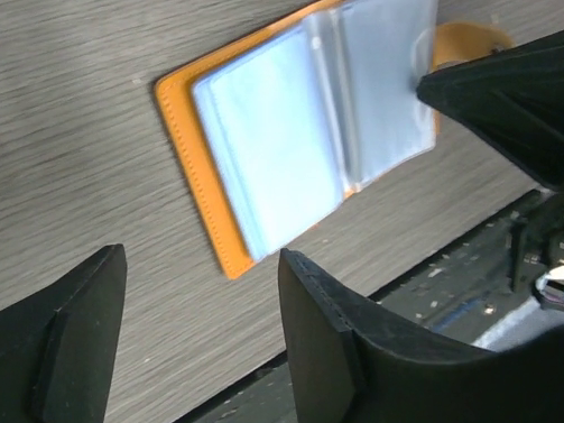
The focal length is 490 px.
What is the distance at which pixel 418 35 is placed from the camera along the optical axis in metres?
0.256

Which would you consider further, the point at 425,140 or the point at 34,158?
the point at 425,140

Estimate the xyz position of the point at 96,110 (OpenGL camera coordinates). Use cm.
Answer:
(-6.9, 3.8, -17.1)

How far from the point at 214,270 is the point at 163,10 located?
0.120 metres

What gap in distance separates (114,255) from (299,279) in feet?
0.171

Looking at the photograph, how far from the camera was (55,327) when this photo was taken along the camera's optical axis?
79mm

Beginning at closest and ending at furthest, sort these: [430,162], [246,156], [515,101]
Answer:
[246,156], [515,101], [430,162]

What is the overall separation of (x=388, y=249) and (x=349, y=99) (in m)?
0.117

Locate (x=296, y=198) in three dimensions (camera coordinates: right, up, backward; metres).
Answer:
(0.006, 0.007, -0.241)

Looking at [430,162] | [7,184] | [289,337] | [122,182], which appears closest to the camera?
[289,337]

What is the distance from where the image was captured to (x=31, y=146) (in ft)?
0.526

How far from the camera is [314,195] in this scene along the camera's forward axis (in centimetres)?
24.9

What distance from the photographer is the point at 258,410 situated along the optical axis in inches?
11.46

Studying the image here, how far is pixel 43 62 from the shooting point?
15.4 cm

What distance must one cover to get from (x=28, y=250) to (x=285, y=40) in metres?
0.135

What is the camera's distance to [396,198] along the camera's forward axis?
30.7 cm

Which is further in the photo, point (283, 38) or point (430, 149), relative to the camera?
point (430, 149)

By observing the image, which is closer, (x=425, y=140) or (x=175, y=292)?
(x=175, y=292)

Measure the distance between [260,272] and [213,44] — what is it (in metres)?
0.118

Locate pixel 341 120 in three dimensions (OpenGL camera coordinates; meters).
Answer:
(0.028, 0.044, -0.242)

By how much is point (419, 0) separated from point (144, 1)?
143 mm

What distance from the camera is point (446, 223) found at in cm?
35.3

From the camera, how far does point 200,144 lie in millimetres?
201
